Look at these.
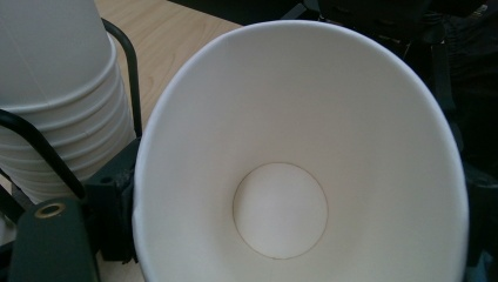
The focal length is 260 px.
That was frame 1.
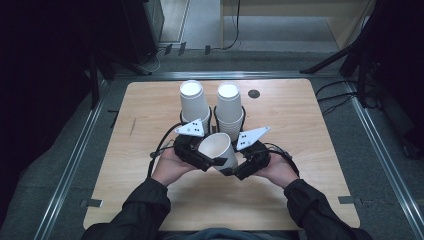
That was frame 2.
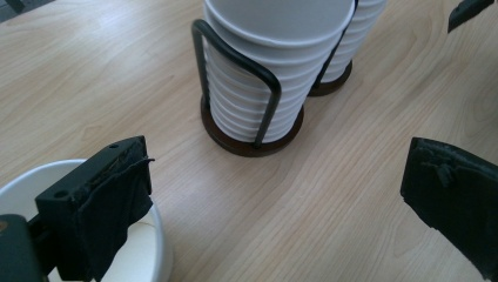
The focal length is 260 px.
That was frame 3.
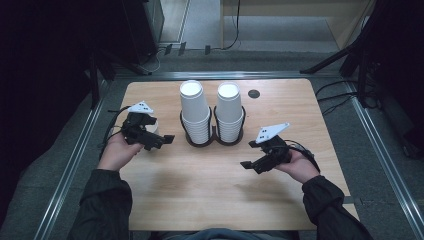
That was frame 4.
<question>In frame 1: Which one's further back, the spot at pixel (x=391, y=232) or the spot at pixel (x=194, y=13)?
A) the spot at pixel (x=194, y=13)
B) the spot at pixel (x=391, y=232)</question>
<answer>A) the spot at pixel (x=194, y=13)</answer>
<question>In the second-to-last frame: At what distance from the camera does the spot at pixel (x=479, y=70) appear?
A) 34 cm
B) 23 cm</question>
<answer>A) 34 cm</answer>
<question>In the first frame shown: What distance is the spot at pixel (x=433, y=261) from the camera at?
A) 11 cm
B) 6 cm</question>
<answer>B) 6 cm</answer>
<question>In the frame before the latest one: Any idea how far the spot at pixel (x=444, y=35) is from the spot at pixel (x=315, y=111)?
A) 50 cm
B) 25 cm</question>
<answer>B) 25 cm</answer>
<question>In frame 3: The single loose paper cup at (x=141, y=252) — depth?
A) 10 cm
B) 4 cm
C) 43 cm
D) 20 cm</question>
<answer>D) 20 cm</answer>
